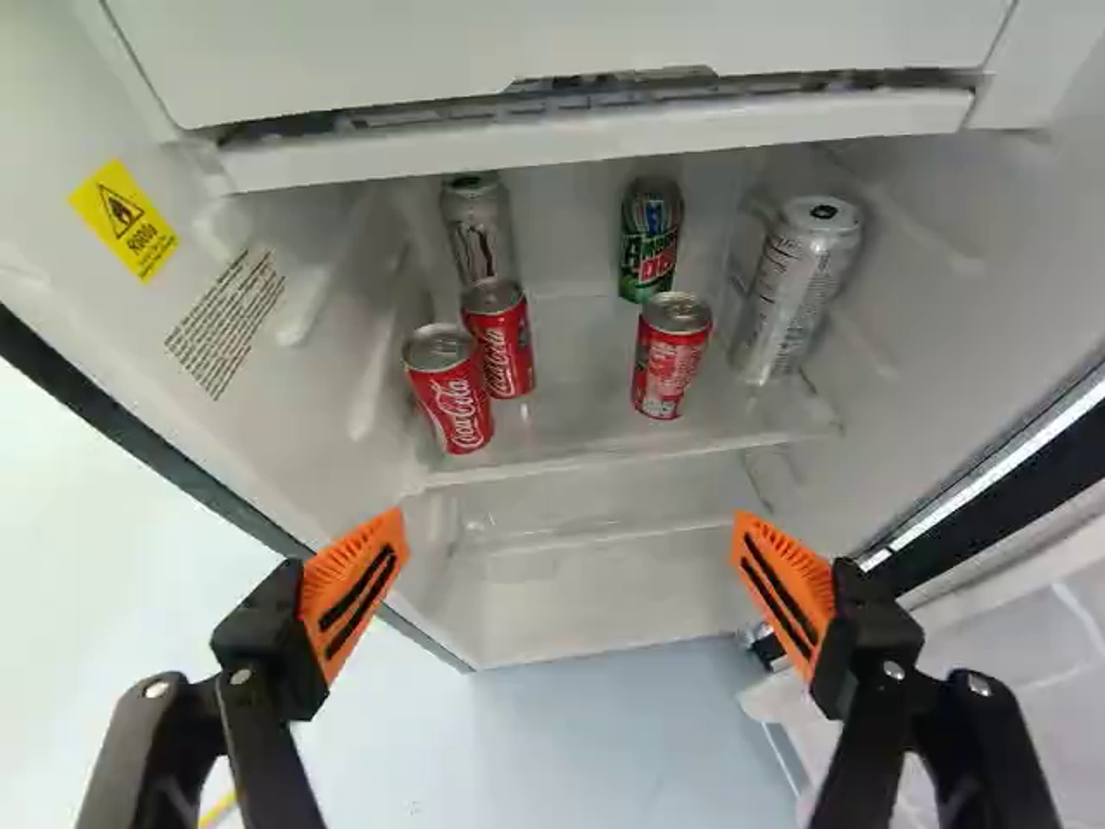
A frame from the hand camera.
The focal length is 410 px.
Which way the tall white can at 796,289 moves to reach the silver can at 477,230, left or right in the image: left.
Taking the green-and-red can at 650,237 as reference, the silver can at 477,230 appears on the left side in the photo.
